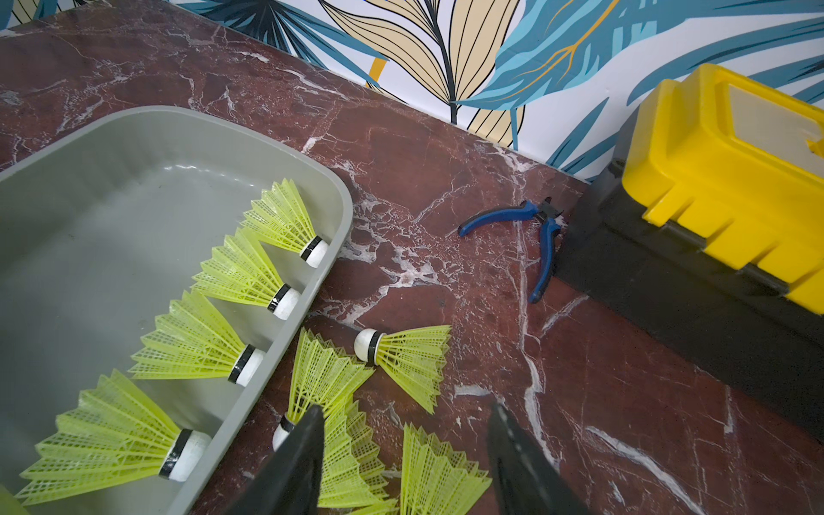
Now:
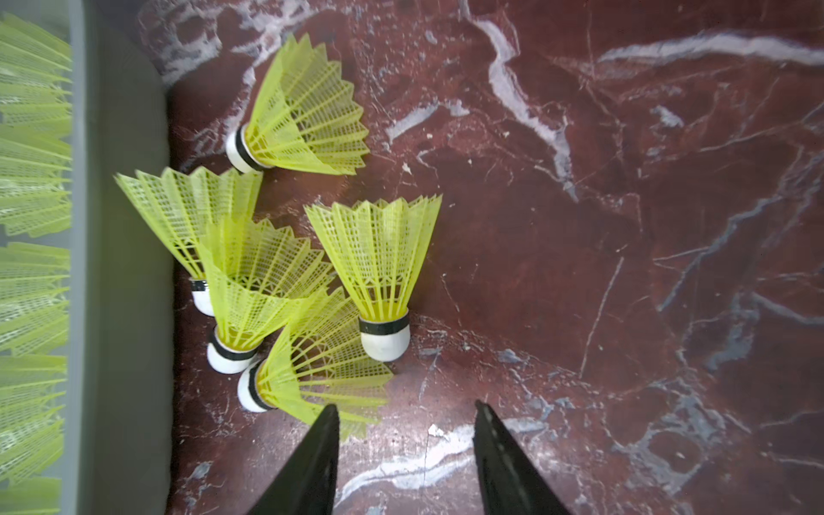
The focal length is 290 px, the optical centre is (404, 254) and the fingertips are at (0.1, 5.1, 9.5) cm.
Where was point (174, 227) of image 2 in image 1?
[307, 380]
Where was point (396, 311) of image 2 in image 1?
out of view
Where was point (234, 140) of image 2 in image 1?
[371, 338]
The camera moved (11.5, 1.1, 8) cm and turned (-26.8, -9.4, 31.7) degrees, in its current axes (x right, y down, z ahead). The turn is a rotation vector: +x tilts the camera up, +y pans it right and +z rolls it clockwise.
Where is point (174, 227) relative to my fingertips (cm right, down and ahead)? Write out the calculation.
In image 1: (307, 380)
Lens distortion: small
With the camera's turn undone = (307, 380) rotated by (26.8, 9.4, -31.7) degrees = (399, 257)
Shift in x = 399 - 174 = 225 px
Pixels from centre = 399 - 404 = -5 px
Depth = (focal length * move right - pixels from centre * move ahead) / shift = (290 * 11.5 - (-5) * 8) / 225 = (3335 - (-40)) / 225 = 3375 / 225 = 15.0 cm
Right of the camera = (x - centre x) * depth / focal length = (174 - 404) * 15.0 / 290 = -11.9 cm
Down from the camera = (y - centre y) * depth / focal length = (227 - 254) * 15.0 / 290 = -1.4 cm
Offset = (right, down, depth) - fingertips = (-11.9, -1.4, 15.0) - (0.1, 5.1, 9.5) = (-12.0, -6.5, 5.5) cm
Between the fingers? no
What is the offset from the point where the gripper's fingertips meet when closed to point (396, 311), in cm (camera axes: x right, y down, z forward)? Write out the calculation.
In image 1: out of view, so can't triangulate
Depth: about 14.4 cm
Right of the camera = (x - centre x) * depth / focal length = (396 - 404) * 14.4 / 290 = -0.4 cm
Down from the camera = (y - centre y) * depth / focal length = (311 - 254) * 14.4 / 290 = 2.8 cm
Offset = (right, down, depth) - fingertips = (-0.4, 2.8, 14.4) - (0.1, 5.1, 9.5) = (-0.5, -2.3, 4.9) cm
Between the fingers? no
